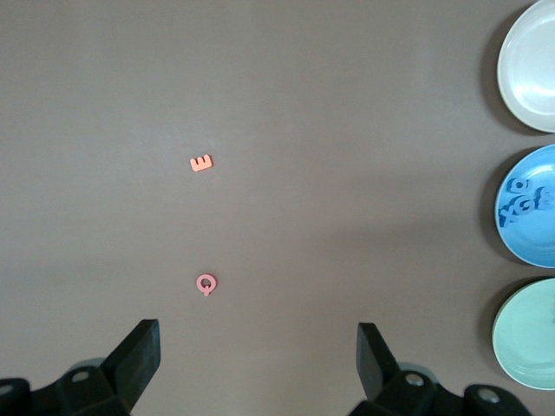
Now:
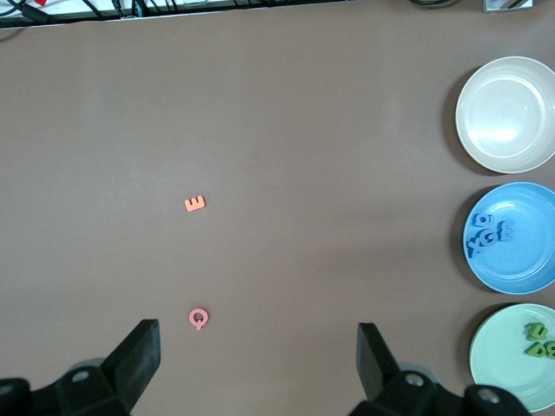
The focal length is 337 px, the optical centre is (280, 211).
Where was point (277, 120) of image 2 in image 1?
[292, 69]
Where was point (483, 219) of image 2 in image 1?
[520, 185]
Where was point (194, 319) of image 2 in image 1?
[202, 285]
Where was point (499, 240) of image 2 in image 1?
[536, 208]
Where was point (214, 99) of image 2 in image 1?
[222, 45]
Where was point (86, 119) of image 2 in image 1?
[82, 68]
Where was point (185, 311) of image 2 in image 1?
[192, 277]
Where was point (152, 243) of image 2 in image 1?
[156, 206]
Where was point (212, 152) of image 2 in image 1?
[219, 106]
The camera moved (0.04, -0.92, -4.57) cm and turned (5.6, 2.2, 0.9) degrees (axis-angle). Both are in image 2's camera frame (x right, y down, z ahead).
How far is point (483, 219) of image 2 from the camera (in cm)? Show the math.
In image 1: (520, 185)
Lens distortion: small
Without the rotation = (520, 185) rotated by (-5.6, -2.2, -0.9) degrees = (500, 215)
Disparity in x = 500 - 483 = 17 px
Pixels from centre = 500 - 280 = 220 px
Depth = (focal length × move right - pixels from centre × move ahead) / disparity = (337 × 0.04 - 220 × (-4.57)) / 17 = (13.48 - (-1005.4)) / 17 = 1018.88 / 17 = 59.9 cm
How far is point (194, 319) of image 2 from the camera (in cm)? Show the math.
In image 1: (202, 285)
Lens distortion: small
Without the rotation = (202, 285) rotated by (-5.6, -2.2, -0.9) degrees = (187, 323)
Disparity in x = 187 - 194 = -7 px, too small to triangulate
Estimated depth ≈ 60.0 cm
